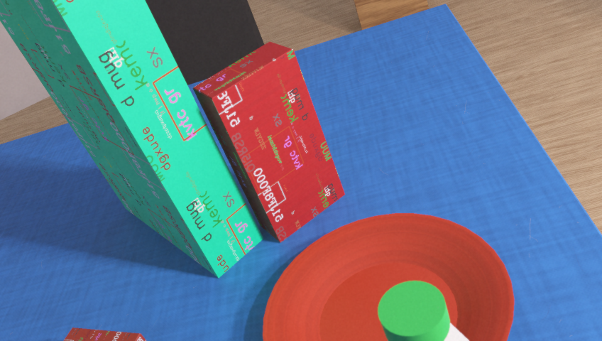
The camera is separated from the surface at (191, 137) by 0.47m.
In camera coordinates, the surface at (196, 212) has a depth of 0.49m.
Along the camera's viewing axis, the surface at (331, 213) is 0.55m out.
